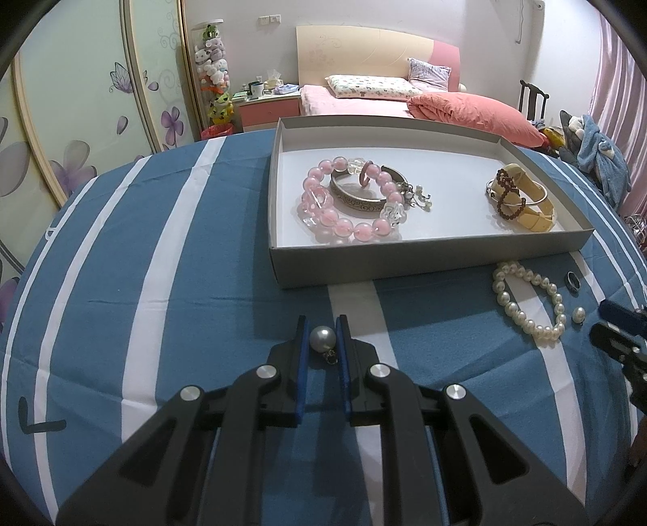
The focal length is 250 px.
The distance from the surface at <417, 287> to the surface at <458, 83> is two hundred forty-eight centimetres.
A straight line from the surface at <422, 219> to the surface at <124, 328> would be twenty-three centimetres long.
The distance from the camera to the surface at <124, 328> is twelve centimetres.
In this photo, of the surface at <420, 77> and the surface at <422, 219>, the one closer to the camera is the surface at <422, 219>.
From the camera's viewpoint, the closer of the surface at <331, 215> and the surface at <458, 83> is the surface at <331, 215>.
The estimated distance from the surface at <420, 77> to the surface at <331, 215> is two hundred fifteen centimetres.
Comparing how far the surface at <426, 157> and the surface at <417, 287> are from the camera, the farther is the surface at <426, 157>.
